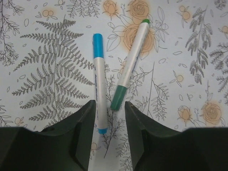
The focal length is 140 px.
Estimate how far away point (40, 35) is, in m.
0.176
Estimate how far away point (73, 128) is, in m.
0.074
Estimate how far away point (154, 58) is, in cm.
18.6
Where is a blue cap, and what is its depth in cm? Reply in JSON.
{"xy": [98, 48], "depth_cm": 17.1}
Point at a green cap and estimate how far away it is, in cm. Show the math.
Pixel: (119, 97)
Edges: (114, 109), (122, 86)
Apparent size = sqrt((122 - 114)^2 + (109 - 86)^2) = 24 px
Real size: about 3.0 cm
Depth = focal length * real size / apparent size = 140 * 3.0 / 24 = 17.5 cm
